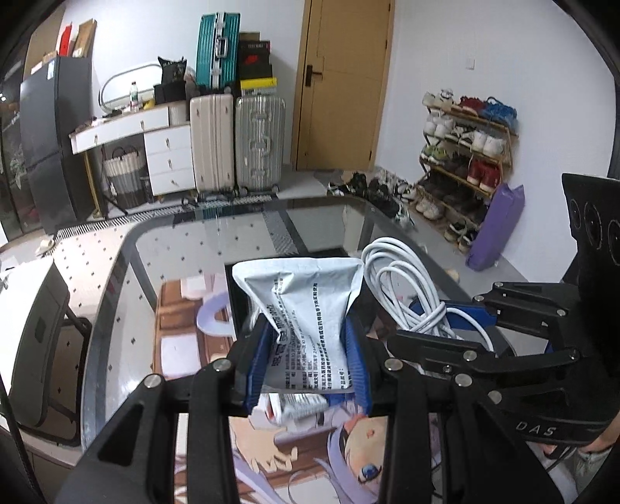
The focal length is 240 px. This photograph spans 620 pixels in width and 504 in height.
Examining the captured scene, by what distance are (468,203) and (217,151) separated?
1712 millimetres

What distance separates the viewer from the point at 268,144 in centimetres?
148.9

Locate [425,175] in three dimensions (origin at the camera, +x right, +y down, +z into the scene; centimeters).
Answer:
(91.6, -64.5, 163.1)

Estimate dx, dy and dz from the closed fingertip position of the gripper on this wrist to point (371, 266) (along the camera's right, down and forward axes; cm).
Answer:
(3.8, -3.0, 0.8)

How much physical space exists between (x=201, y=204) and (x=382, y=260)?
163.7cm

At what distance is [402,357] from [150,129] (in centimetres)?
174.6

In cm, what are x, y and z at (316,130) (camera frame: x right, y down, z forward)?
(7.8, -118.3, 201.0)

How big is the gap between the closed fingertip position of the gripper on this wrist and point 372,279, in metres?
0.046

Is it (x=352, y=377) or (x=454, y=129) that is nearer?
(x=352, y=377)

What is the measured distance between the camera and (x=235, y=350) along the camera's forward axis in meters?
0.086

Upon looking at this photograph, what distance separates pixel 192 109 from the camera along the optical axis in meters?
1.173

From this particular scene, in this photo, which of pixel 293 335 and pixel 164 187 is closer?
pixel 293 335

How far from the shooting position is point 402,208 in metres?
1.418

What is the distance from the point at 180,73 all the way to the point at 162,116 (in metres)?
0.324

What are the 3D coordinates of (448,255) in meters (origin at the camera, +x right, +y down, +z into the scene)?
(0.860, -0.010, 1.289)

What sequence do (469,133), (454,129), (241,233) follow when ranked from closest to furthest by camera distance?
(241,233) < (469,133) < (454,129)

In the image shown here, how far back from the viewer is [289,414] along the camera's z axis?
0.203 m

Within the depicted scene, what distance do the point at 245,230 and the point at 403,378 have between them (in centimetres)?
53.2

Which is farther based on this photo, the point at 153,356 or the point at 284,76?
the point at 284,76

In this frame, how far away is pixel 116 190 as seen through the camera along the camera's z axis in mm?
1353

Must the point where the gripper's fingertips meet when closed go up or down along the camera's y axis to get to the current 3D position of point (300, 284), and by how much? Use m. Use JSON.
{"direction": "up", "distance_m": 0.022}

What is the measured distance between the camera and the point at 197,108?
1180 millimetres

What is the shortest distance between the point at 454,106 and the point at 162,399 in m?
1.718

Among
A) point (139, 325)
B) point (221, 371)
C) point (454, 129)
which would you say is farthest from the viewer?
point (454, 129)

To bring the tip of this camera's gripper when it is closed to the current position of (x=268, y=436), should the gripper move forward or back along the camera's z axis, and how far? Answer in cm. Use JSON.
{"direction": "forward", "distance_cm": 6.7}

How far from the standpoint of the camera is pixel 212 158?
1.437 meters

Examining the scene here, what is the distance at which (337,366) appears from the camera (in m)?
0.104
